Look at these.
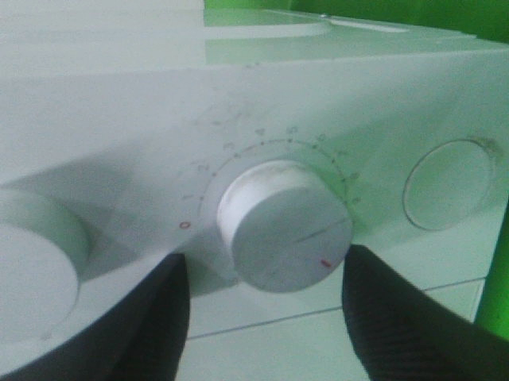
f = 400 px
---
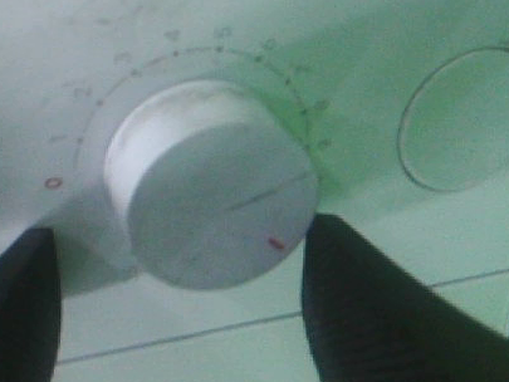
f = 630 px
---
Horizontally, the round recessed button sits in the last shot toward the right.
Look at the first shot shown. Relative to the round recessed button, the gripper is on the left.
